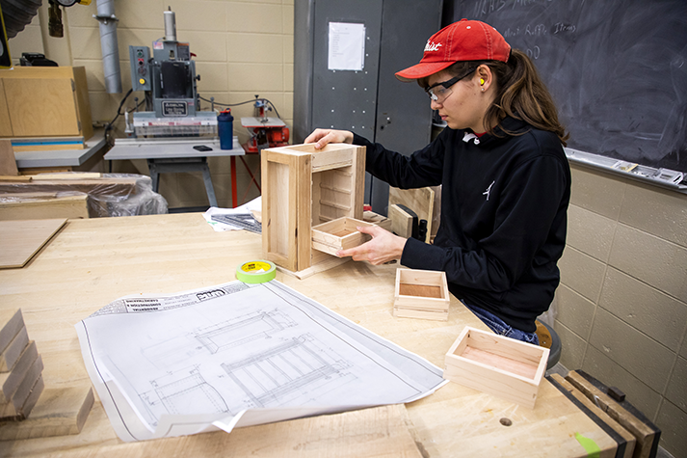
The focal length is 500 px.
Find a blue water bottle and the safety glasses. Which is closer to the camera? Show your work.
Blue water bottle: at (225, 129), depth ≈ 268.3 cm
Safety glasses: at (445, 87), depth ≈ 119.8 cm
Compare the depths: 119.8 < 268.3
Closer to the camera: safety glasses
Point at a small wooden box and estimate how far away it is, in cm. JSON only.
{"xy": [496, 365], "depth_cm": 93.5}
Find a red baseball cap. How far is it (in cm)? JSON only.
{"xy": [459, 48], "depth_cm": 114.5}
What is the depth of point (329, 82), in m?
2.781
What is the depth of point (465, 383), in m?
0.877
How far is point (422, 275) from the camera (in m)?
1.189
